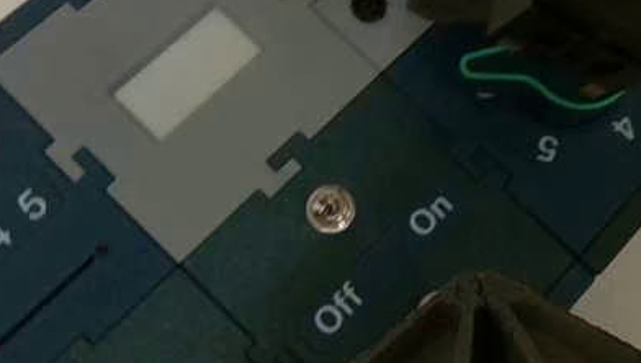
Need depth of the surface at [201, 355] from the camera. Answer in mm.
248 mm
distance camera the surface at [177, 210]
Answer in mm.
259 mm
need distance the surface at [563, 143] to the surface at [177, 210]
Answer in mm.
143 mm
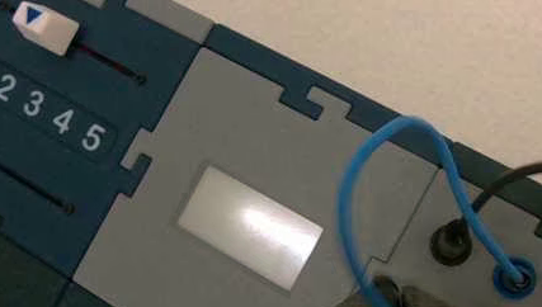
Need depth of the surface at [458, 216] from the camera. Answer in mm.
172 mm
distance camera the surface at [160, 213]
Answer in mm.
206 mm
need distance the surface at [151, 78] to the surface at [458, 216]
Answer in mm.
126 mm
